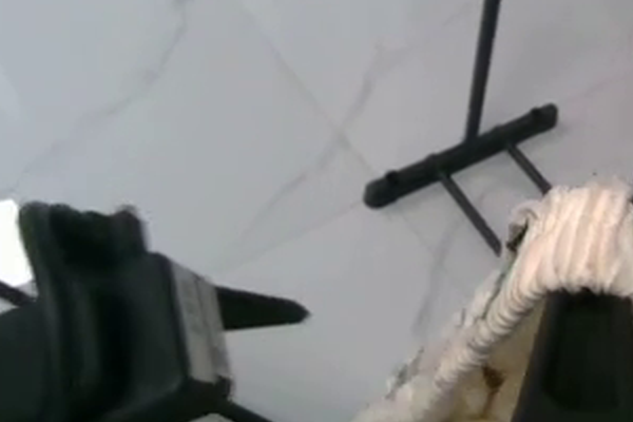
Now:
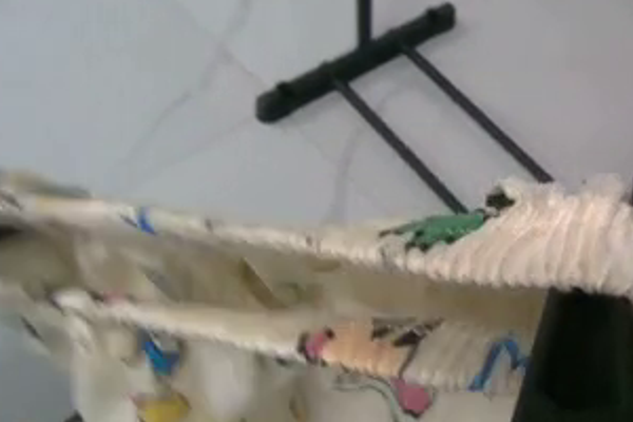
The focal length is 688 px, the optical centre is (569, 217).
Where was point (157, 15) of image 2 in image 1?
[286, 100]
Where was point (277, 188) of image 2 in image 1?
[376, 274]
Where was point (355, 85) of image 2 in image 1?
[457, 178]
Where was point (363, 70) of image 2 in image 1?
[467, 164]
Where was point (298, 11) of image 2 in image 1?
[412, 103]
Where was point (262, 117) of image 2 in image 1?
[370, 202]
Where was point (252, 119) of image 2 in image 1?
[360, 203]
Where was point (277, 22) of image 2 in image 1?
[392, 112]
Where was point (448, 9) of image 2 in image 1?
[551, 109]
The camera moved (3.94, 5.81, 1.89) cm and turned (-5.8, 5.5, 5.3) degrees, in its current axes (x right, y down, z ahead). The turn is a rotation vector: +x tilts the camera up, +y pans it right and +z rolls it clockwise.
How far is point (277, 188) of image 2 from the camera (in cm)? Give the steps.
In image 1: (376, 274)
Lens distortion: small
Corrected for the turn = (376, 274) rotated by (5.8, -5.5, -5.3) degrees = (307, 226)
Parallax in y = 226 − 188 = 38 px
Pixels from centre = 226 − 217 = 9 px
Depth = (focal length × move down − pixels from centre × move ahead) / parallax = (688 × 5.81 − 9 × 1.89) / 38 = (3997.28 − 17.01) / 38 = 3980.27 / 38 = 104.7 cm
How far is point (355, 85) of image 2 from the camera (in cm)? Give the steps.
In image 1: (457, 178)
Lens distortion: small
Corrected for the turn = (457, 178) rotated by (5.8, -5.5, -5.3) degrees = (380, 120)
Parallax in y = 120 − 85 = 35 px
Pixels from centre = 120 − 217 = -97 px
Depth = (focal length × move down − pixels from centre × move ahead) / parallax = (688 × 5.81 − (-97) × 1.89) / 35 = (3997.28 − (-183.33)) / 35 = 4180.61 / 35 = 119.4 cm
